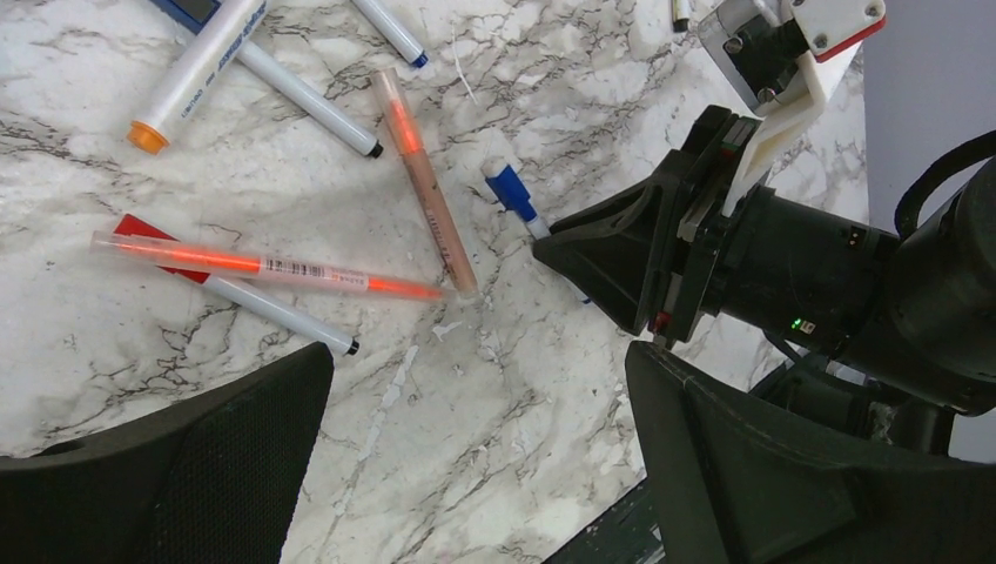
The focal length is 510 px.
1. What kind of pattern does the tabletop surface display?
Grey-veined white marble
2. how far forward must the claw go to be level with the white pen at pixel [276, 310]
5.1 centimeters.
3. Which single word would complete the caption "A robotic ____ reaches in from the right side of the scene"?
Arm
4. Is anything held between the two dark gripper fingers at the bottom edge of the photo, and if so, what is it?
No, nothing is held between the two dark fingers at the bottom edge.
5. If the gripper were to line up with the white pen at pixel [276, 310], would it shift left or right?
Left.
